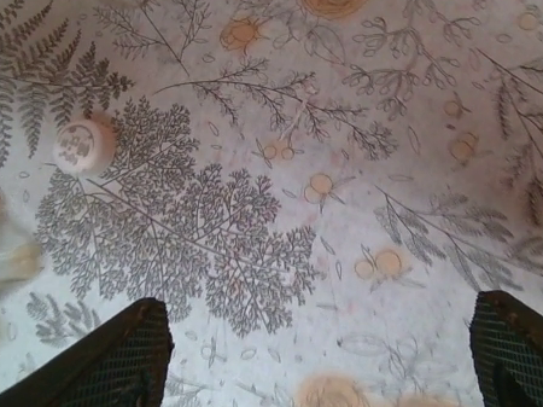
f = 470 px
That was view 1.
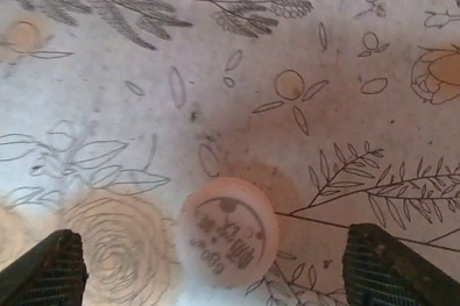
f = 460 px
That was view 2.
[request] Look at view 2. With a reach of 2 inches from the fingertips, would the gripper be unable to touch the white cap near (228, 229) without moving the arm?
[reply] nope
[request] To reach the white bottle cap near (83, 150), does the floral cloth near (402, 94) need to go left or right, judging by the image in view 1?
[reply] left
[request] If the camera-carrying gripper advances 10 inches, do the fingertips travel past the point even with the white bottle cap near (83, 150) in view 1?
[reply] yep
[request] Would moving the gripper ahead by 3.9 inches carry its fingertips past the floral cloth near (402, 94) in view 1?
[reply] nope
